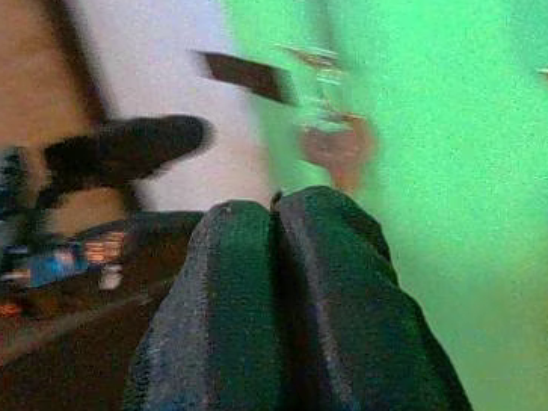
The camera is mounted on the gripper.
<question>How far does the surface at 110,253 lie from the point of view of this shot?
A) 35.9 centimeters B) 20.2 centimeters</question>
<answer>B)</answer>
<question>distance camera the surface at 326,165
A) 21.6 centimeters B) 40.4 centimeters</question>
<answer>A)</answer>
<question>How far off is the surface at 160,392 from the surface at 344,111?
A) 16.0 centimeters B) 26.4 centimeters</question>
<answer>A)</answer>
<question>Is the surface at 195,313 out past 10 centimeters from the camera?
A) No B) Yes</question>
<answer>A)</answer>
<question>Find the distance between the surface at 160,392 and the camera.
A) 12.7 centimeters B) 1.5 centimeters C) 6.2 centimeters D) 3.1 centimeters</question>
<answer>C)</answer>
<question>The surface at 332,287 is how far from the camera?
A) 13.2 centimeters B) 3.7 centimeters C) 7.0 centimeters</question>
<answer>C)</answer>
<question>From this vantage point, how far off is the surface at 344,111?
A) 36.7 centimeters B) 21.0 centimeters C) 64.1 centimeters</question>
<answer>B)</answer>
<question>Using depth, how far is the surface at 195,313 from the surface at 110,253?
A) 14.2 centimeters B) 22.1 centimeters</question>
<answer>A)</answer>
